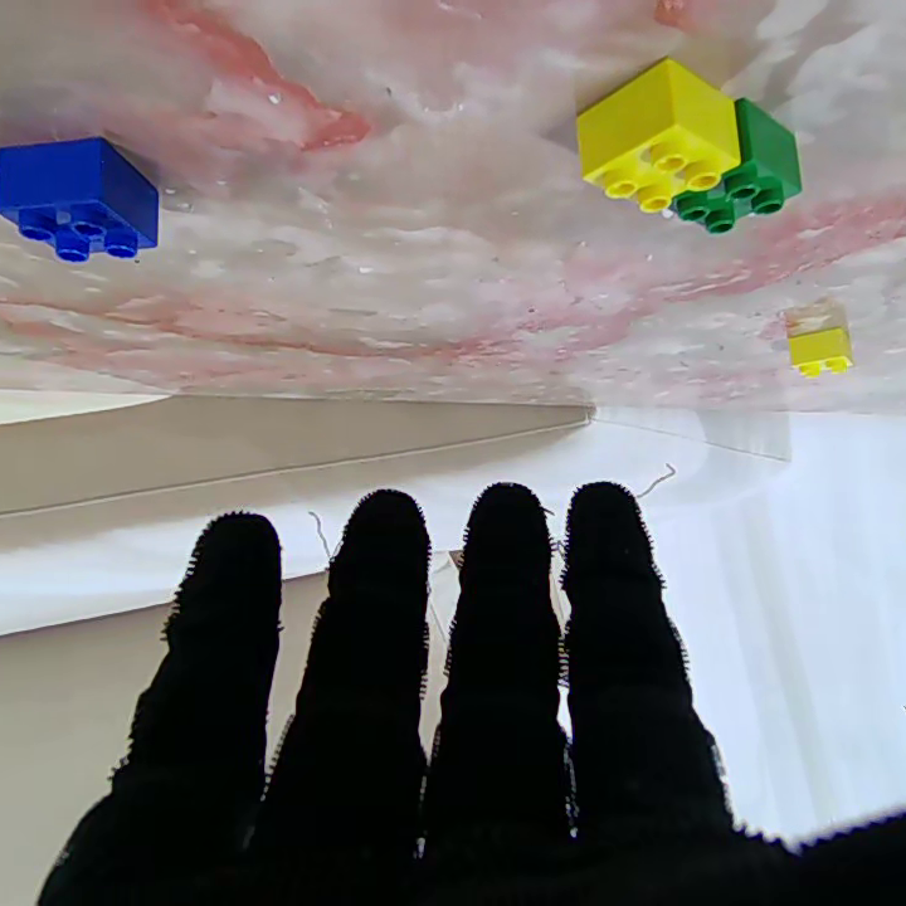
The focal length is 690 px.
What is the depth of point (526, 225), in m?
0.264
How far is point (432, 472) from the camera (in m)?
0.562
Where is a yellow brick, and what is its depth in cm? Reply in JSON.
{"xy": [659, 142], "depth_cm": 17.9}
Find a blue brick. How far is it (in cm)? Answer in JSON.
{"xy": [78, 199], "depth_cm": 19.0}
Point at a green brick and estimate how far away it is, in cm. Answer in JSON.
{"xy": [754, 190], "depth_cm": 20.1}
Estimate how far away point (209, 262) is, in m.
0.278
